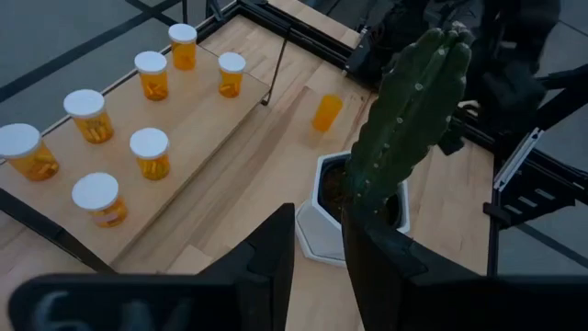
Q1. If this photo were flipped left-to-right, would the white cap at 19,134 be to the left or right of the cactus?
[1] left [2] right
A1. 2

Q2. If this image were rotated 180 degrees, on which side of the white cap at 19,134 would the cactus be, left or right?
[1] right [2] left
A2. 2

Q3. If the white cap at 19,134 were put where the cactus is and the cactus where the white cap at 19,134 is, would the cactus be moving away from the camera?
[1] yes [2] no
A3. 1

